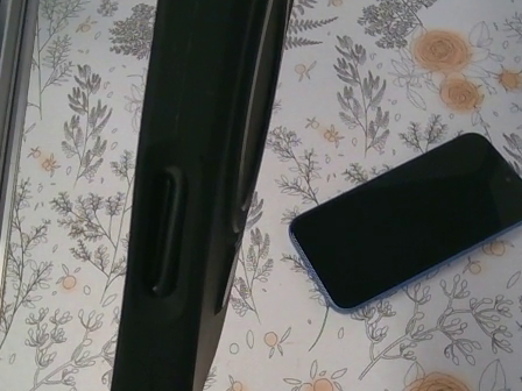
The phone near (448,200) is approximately 0.071 metres in width.
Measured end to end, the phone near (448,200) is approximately 0.146 metres.
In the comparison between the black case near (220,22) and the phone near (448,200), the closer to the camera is the black case.
